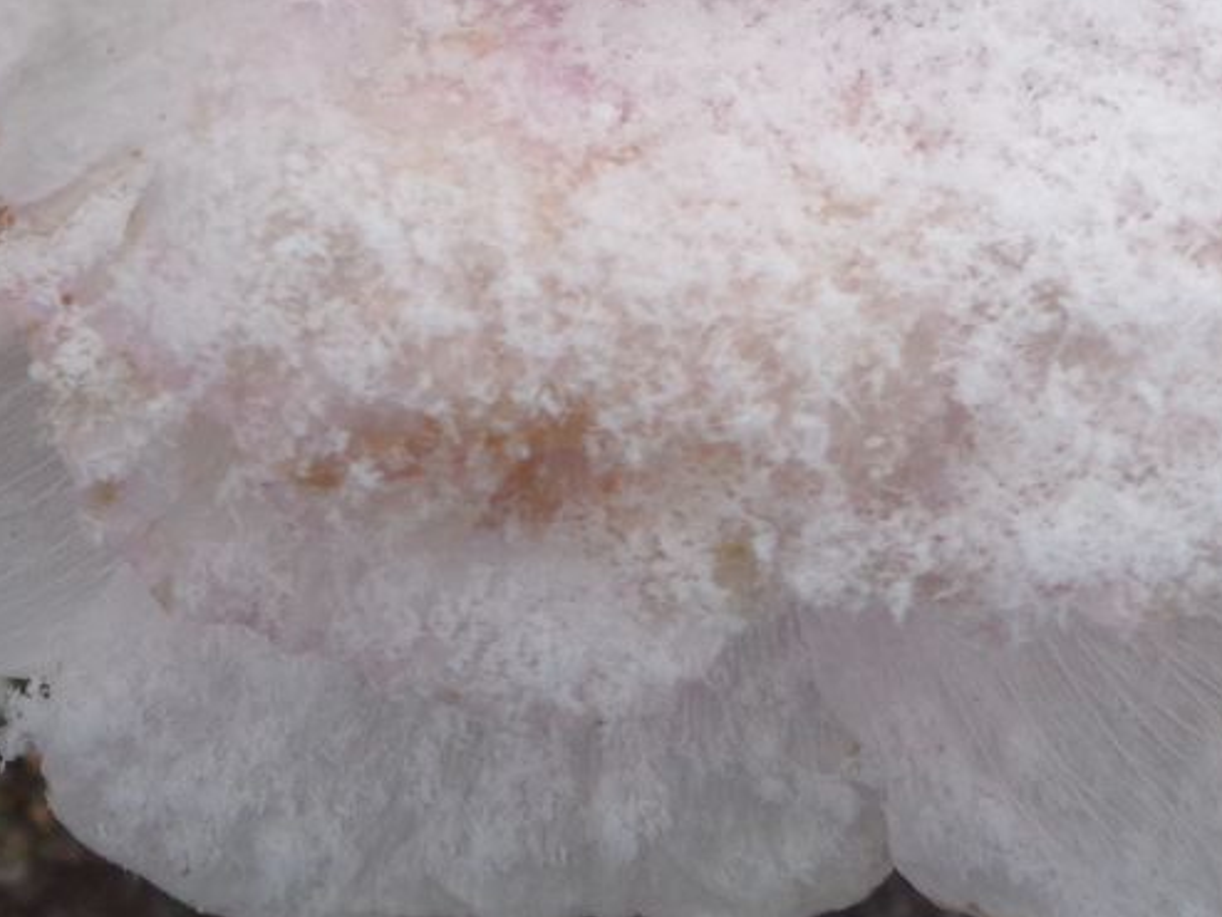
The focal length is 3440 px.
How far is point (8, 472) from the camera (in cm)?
19.5
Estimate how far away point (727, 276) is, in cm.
15.8
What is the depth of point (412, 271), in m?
0.157
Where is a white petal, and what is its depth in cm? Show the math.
Location: (439, 791)
Edge pixels: (8, 742), (876, 838)
Size in the image = sqrt((876 - 8)^2 + (838 - 742)^2) = 873 px
Actual size ≈ 4.9 cm
Distance from the camera = focal length * actual size / size in the image = 3440 * 4.9 / 873 = 19.3 cm
